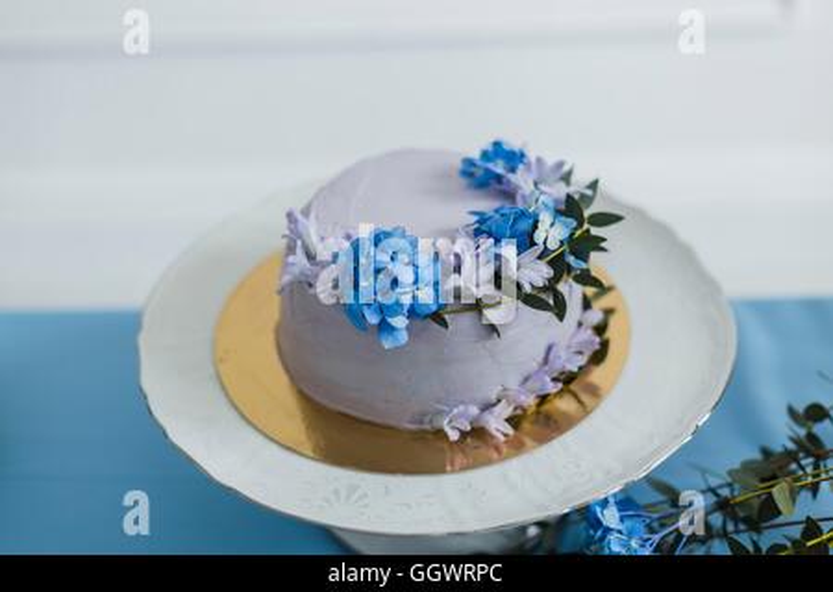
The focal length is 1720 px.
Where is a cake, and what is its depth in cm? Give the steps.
Position in the image: (435, 289)
Endpoints: (276, 333), (617, 219)
Size in the image = sqrt((617 - 276)**2 + (333 - 219)**2) = 360 px
Real size ~ 18.7 cm
Depth = focal length * real size / size in the image = 1720 * 18.7 / 360 = 89.3 cm
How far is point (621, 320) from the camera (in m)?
0.97
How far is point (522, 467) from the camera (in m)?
0.88
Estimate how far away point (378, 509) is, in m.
0.86
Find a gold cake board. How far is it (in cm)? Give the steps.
Position in the image: (374, 441)
Endpoints: (219, 374), (585, 415)
Size in the image = sqrt((585 - 219)**2 + (415 - 374)**2) = 368 px
Real size ~ 19.8 cm
Depth = focal length * real size / size in the image = 1720 * 19.8 / 368 = 92.5 cm
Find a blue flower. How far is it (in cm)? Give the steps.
Position in the image: (389, 283)
Endpoints: (385, 230), (395, 346)
Size in the image = sqrt((395 - 385)**2 + (346 - 230)**2) = 116 px
Real size ~ 5.8 cm
Depth = focal length * real size / size in the image = 1720 * 5.8 / 116 = 86.0 cm
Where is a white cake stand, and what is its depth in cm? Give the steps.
Position in the image: (445, 500)
Endpoints: (150, 406), (722, 389)
Size in the image = sqrt((722 - 150)**2 + (406 - 389)**2) = 572 px
Real size ~ 30.4 cm
Depth = focal length * real size / size in the image = 1720 * 30.4 / 572 = 91.4 cm
